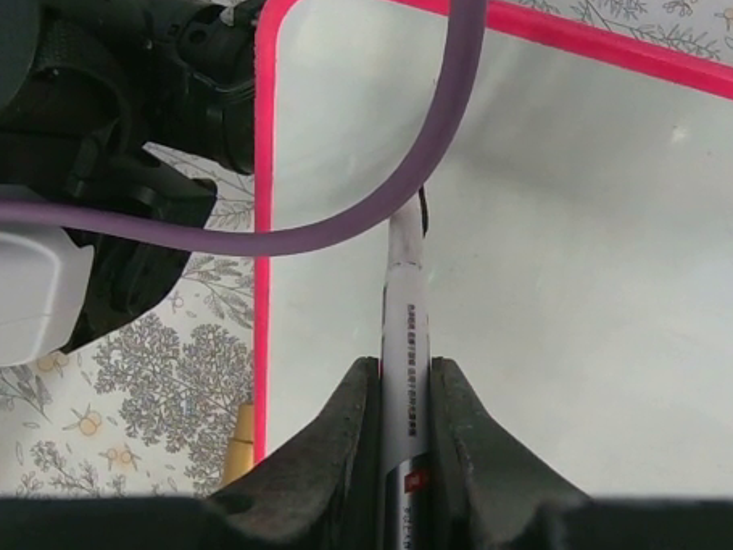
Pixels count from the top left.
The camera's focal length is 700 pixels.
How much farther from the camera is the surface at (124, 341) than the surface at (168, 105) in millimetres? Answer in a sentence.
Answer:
The distance from the camera to the surface at (124, 341) exceeds that to the surface at (168, 105) by 188 mm.
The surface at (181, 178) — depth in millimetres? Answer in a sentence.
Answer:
The surface at (181, 178) has a depth from the camera of 283 mm.
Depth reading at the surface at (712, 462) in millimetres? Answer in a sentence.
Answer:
Seen from the camera, the surface at (712, 462) lies at a depth of 230 mm.
